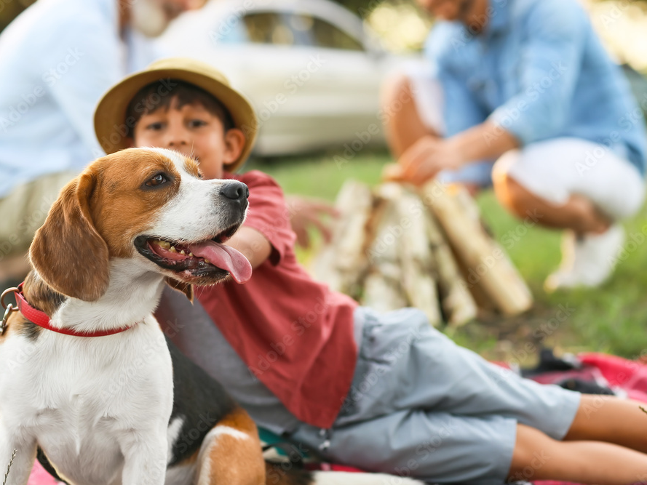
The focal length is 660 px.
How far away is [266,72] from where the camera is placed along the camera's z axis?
9.40 m

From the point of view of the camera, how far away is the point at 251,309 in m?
2.21

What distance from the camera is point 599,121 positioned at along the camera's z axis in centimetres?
484

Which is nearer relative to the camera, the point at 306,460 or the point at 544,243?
the point at 306,460

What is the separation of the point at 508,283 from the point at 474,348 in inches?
29.3

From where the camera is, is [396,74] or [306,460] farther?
[396,74]

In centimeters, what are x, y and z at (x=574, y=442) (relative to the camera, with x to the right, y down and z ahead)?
(91, 73, 240)

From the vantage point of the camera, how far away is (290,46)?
10173mm

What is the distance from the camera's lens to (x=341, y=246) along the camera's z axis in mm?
4422

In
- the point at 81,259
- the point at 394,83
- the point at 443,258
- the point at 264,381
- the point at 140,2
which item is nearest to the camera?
the point at 81,259

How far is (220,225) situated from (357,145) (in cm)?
1013

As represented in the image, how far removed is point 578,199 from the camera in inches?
182

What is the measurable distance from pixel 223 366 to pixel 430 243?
8.44 ft

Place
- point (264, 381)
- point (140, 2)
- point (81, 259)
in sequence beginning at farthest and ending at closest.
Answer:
1. point (140, 2)
2. point (264, 381)
3. point (81, 259)

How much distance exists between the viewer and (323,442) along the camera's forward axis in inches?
91.4

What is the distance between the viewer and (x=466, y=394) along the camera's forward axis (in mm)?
2333

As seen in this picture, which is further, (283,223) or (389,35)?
(389,35)

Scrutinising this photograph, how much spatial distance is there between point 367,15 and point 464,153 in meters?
18.0

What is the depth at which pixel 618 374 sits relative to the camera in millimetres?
3244

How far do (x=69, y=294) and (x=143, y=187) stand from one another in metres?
0.32

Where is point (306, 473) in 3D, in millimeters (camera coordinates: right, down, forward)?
(-57, 757, 2176)

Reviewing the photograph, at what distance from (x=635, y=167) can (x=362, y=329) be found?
131 inches

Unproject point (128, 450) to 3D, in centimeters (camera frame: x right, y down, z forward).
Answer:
(-50, 53, 170)
